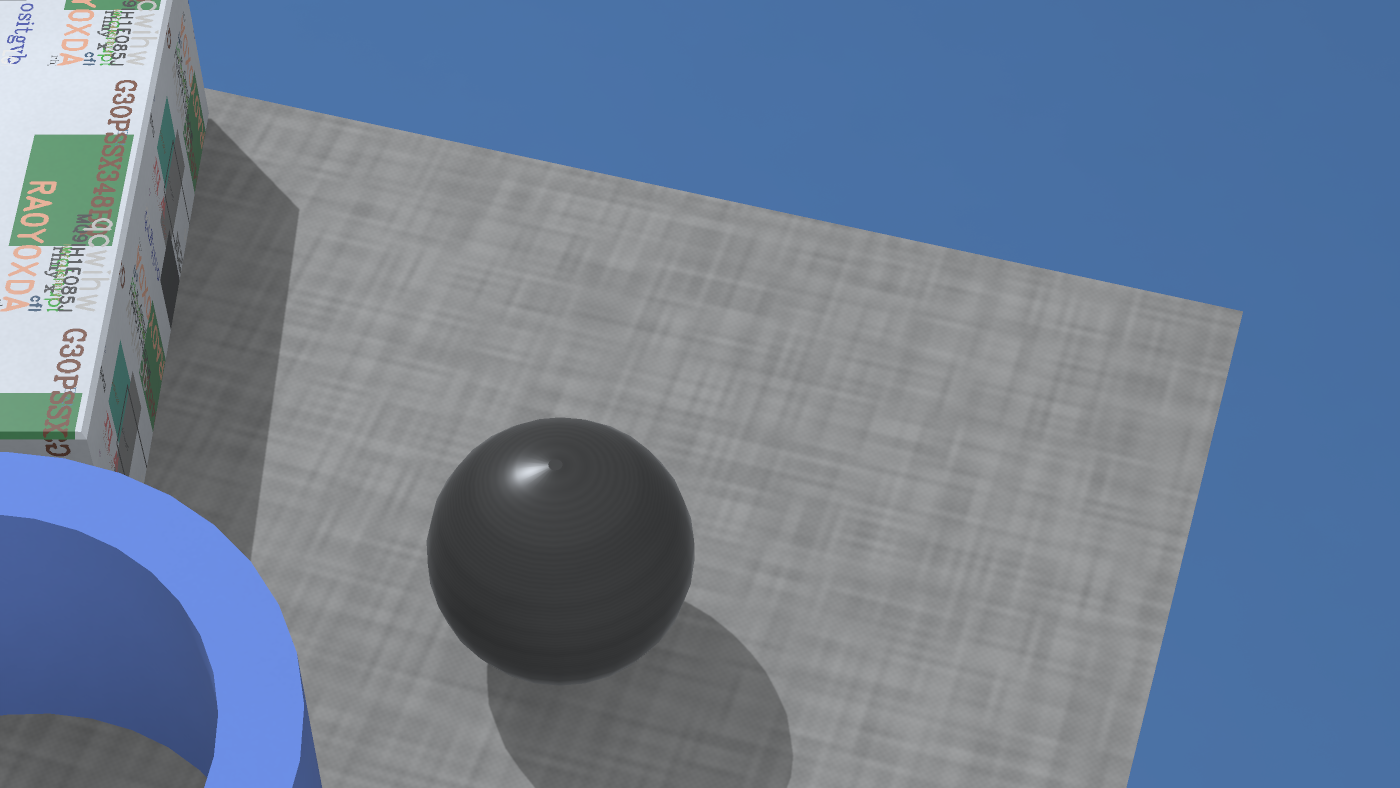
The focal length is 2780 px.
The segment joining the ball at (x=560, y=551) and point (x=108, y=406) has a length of 0.08 meters.
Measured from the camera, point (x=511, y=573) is 0.40 meters away.
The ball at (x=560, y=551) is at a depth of 0.39 meters.
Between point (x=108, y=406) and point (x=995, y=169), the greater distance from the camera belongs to point (x=995, y=169).
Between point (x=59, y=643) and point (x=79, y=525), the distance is 0.03 meters.
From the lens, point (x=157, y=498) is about 0.38 meters away.
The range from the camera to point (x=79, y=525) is 0.38 meters.
